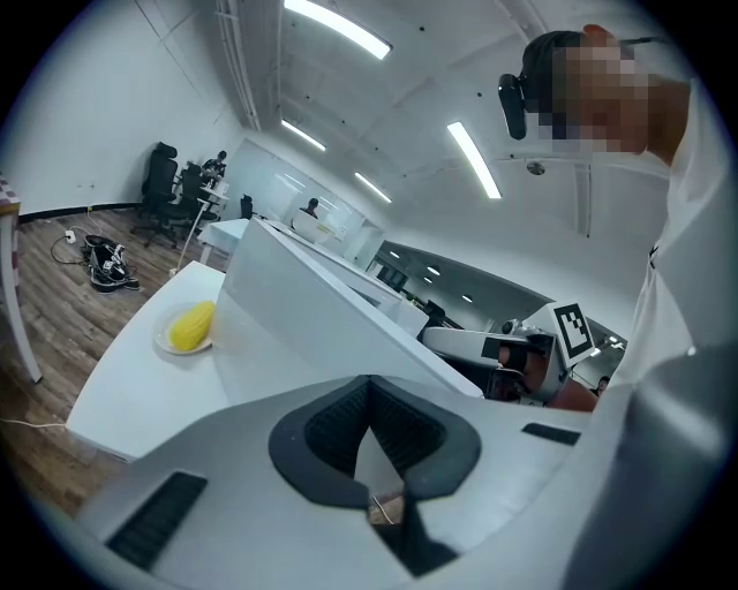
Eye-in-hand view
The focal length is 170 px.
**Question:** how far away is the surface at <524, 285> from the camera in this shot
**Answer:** about 246 centimetres

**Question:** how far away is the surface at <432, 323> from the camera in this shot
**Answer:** about 204 centimetres

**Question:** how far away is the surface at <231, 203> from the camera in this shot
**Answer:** about 359 centimetres

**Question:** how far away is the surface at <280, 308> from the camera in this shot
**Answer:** about 15 centimetres

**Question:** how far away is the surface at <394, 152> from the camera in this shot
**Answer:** about 351 centimetres

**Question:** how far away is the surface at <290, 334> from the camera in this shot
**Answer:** about 14 centimetres

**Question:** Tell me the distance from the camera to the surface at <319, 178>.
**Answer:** about 443 centimetres

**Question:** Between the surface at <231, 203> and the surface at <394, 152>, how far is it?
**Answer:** about 437 centimetres

